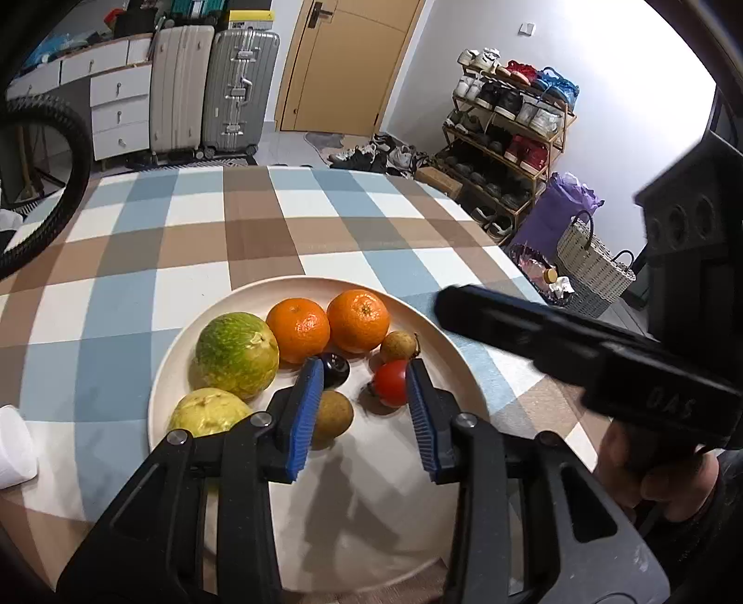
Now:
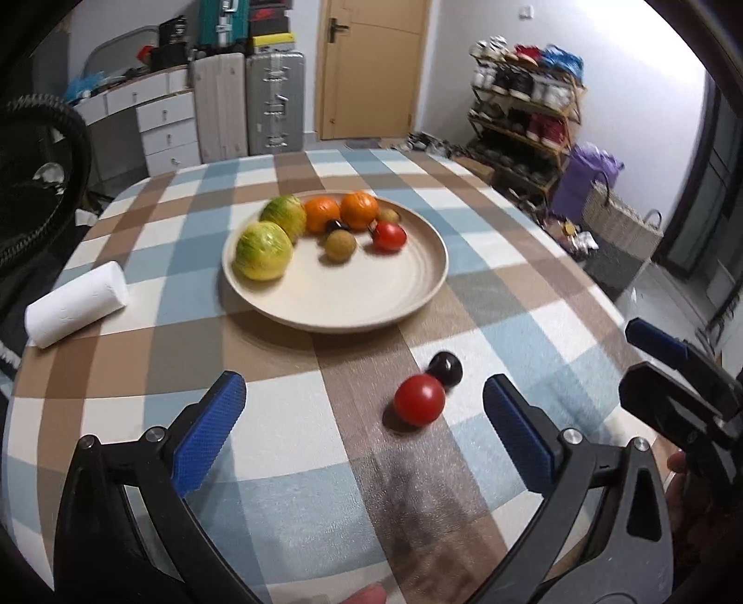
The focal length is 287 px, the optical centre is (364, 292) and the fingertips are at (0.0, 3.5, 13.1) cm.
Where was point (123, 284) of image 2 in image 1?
[24, 438]
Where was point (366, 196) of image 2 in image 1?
[370, 299]
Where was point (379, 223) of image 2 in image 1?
[386, 356]
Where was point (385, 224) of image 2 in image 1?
[396, 364]
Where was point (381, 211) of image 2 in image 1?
[391, 332]
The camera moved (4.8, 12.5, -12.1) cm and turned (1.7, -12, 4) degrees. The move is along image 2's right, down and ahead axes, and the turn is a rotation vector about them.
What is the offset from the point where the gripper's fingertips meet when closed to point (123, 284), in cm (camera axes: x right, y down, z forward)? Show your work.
Match in image 1: (24, 438)
Lens distortion: too large to triangulate
Estimated depth ≈ 21.0 cm
Right of the camera ≈ -24.2 cm
Down from the camera ≈ -0.9 cm
Offset = (right, down, depth) - fingertips = (-24.2, -0.9, 21.0) - (0.0, 3.5, 13.1) = (-24.2, -4.4, 7.9) cm
If I closed now, would that point be between the fingertips? no
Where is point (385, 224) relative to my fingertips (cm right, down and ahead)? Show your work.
Match in image 1: (396, 364)
Lens distortion: small
With the camera's turn undone = (396, 364) rotated by (-1.7, 12, -4) degrees = (465, 372)
Shift in y = 372 - 224 = 148 px
Pixels from centre = 372 - 292 = 80 px
Depth = (focal length · move down - pixels from centre · move ahead) / shift = (287 · 12.5 - 80 · (-12.1)) / 148 = (3587.5 - (-968)) / 148 = 4555.5 / 148 = 30.8 cm
Right of the camera ≈ 2.2 cm
Down from the camera ≈ -7.6 cm
Offset = (right, down, depth) - fingertips = (2.2, -7.6, 30.8) - (0.0, 3.5, 13.1) = (2.2, -11.1, 17.7) cm
If I closed now, would that point be between the fingertips? no
